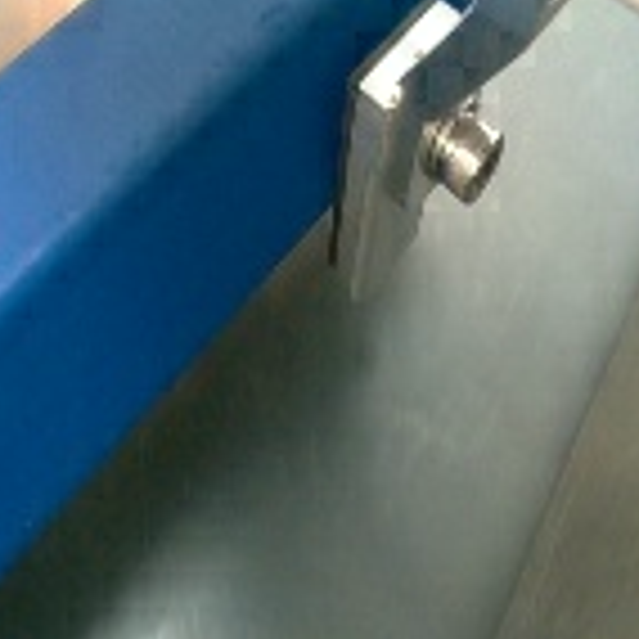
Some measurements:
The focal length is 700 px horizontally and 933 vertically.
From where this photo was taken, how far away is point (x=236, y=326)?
16.1 cm
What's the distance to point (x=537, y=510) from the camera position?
15.0 cm
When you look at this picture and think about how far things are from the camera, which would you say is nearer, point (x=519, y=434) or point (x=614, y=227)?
point (x=519, y=434)
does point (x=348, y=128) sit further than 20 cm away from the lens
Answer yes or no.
no
